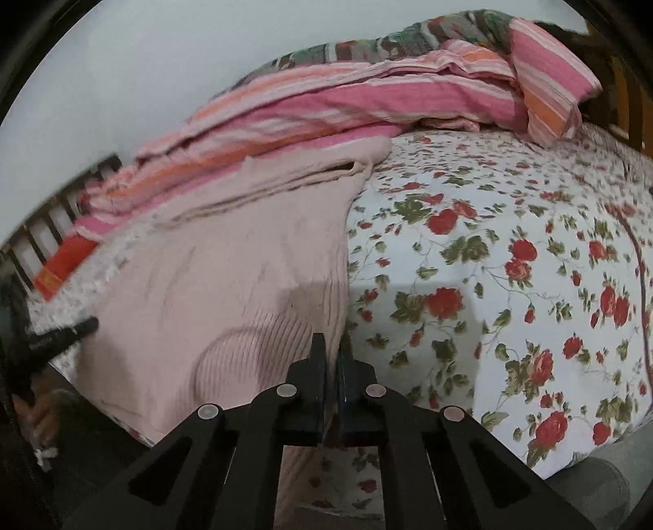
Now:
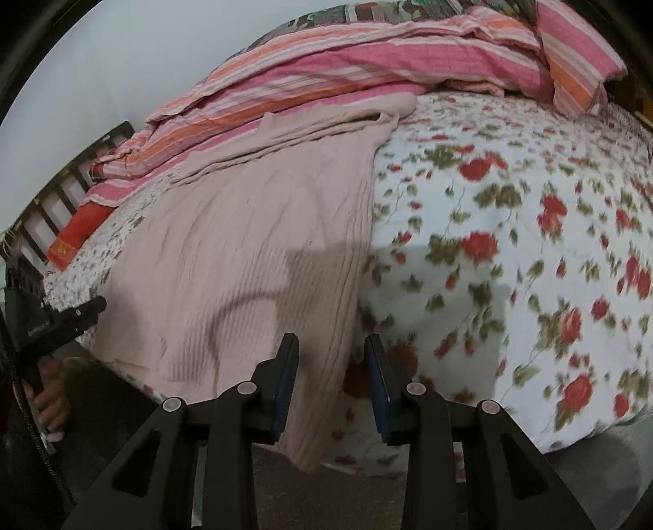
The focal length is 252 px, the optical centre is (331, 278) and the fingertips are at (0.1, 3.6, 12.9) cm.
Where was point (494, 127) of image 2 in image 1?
[466, 169]
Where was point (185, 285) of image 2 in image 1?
[166, 336]
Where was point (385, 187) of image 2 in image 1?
[354, 244]
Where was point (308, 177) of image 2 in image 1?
[284, 231]
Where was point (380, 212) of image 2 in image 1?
[349, 269]
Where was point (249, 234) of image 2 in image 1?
[230, 287]
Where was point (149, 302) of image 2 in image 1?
[133, 347]
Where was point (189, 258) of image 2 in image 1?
[172, 307]
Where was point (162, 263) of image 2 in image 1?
[146, 310]
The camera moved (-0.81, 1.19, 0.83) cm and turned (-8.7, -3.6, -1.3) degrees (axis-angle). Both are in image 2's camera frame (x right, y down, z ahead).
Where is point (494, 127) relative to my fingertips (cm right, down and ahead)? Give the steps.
In image 1: (466, 169)
Lens distortion: too large to triangulate
Estimated depth ≈ 18.2 cm
Right of the camera ≈ 16.7 cm
Down from the camera ≈ -15.4 cm
Offset = (right, down, depth) − fingertips = (16.7, -15.4, 18.2) − (0.1, 3.6, 12.9) = (16.6, -19.0, 5.3) cm
Between the fingers? no
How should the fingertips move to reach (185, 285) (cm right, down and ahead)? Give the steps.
In image 1: (166, 336)
Lens distortion: too large to triangulate
Estimated depth ≈ 17.4 cm
Right of the camera ≈ -11.5 cm
Down from the camera ≈ 0.6 cm
Offset = (right, down, depth) − fingertips = (-11.5, 0.6, 17.4) − (0.1, 3.6, 12.9) = (-11.6, -3.0, 4.5) cm
Between the fingers? no
